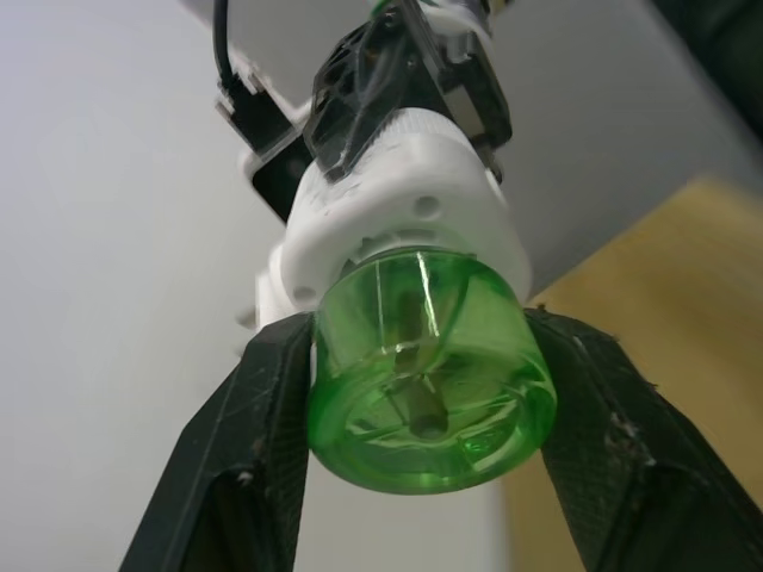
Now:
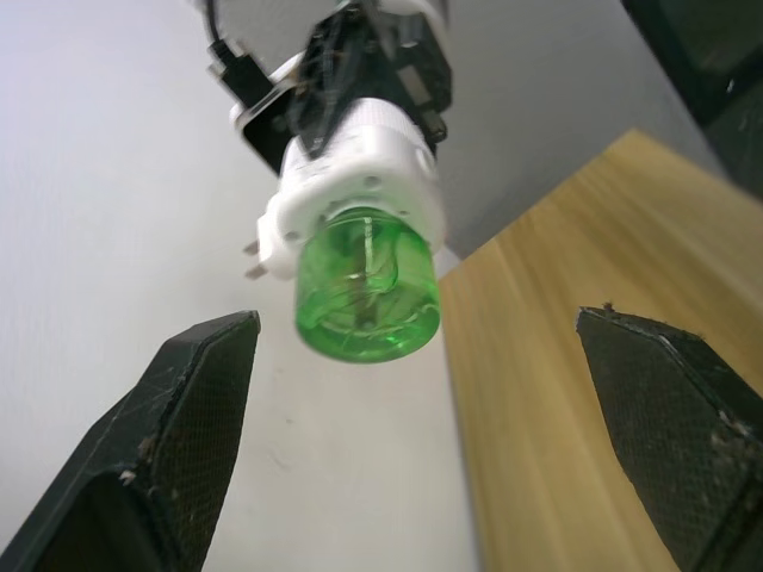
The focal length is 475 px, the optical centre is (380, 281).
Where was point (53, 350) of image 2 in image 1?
[32, 363]
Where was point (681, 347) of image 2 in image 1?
on the gripper
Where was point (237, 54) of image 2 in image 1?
moved
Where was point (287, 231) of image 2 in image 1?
moved
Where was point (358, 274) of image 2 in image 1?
moved
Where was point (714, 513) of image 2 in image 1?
on the gripper
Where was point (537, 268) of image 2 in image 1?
hidden
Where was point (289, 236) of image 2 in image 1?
moved
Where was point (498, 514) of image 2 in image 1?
out of view
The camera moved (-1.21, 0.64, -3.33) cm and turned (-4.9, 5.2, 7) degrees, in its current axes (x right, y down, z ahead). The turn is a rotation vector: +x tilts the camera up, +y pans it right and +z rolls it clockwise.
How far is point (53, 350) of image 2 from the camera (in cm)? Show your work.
Same point in image 1: (32, 363)
Lens distortion: small
Without the rotation = (32, 363) rotated by (4.9, -5.2, -7) degrees = (-22, 373)
Disparity in x = -22 − 53 = -75 px
Pixels from centre = -22 − 380 = -402 px
Depth = (focal length × move right − pixels from centre × move ahead) / disparity = (475 × (-1.21) − (-402) × (-3.33)) / (-75) = (-574.75 − 1338.66) / (-75) = -1913.41 / (-75) = 25.5 cm
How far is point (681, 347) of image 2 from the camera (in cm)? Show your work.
Same point in image 1: it moves with the camera, so can't triangulate
Depth by eye ≈ 7.3 cm
